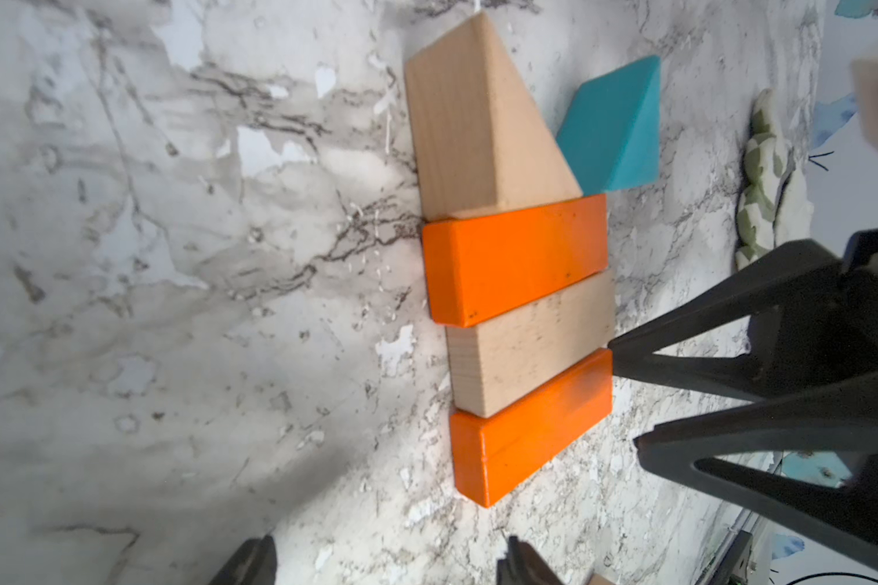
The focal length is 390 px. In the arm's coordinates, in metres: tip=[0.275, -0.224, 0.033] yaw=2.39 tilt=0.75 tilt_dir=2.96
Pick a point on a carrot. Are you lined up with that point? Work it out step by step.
Carrot: at (529, 257)
Where the gripper would land if lowered straight down: (338, 518)
Gap right in the image ≈ 0.058 m
Gap up in the image ≈ 0.069 m
Image right, in the arm's axes = (cos(yaw), sin(yaw)) = (cos(2.39), sin(2.39)) = (-0.731, 0.683)
Image up, in the arm's axes = (-sin(yaw), cos(yaw)) = (-0.683, -0.731)
Move = gap right × image right + gap up × image up = 0.058 × (-0.731, 0.683) + 0.069 × (-0.683, -0.731) = (-0.090, -0.011) m
New position = tip + move = (0.275, -0.224) + (-0.090, -0.011) = (0.185, -0.235) m
Length of the move = √((-0.090)² + (-0.011)²) = 0.091 m
Lined up (within 0.02 m)? 0.091 ≥ 0.02, so no
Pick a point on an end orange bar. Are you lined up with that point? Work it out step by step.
End orange bar: at (532, 425)
Where the gripper would land if lowered straight down: (338, 518)
Gap right in the image ≈ 0.070 m
Gap up in the image ≈ 0.015 m
Image right, in the arm's axes = (cos(yaw), sin(yaw)) = (cos(2.39), sin(2.39)) = (-0.731, 0.683)
Image up, in the arm's axes = (-sin(yaw), cos(yaw)) = (-0.683, -0.731)
Move = gap right × image right + gap up × image up = 0.070 × (-0.731, 0.683) + 0.015 × (-0.683, -0.731) = (-0.061, 0.037) m
New position = tip + move = (0.275, -0.224) + (-0.061, 0.037) = (0.214, -0.187) m
Length of the move = √((-0.061)² + 0.037²) = 0.071 m
Lined up (within 0.02 m)? 0.071 ≥ 0.02, so no
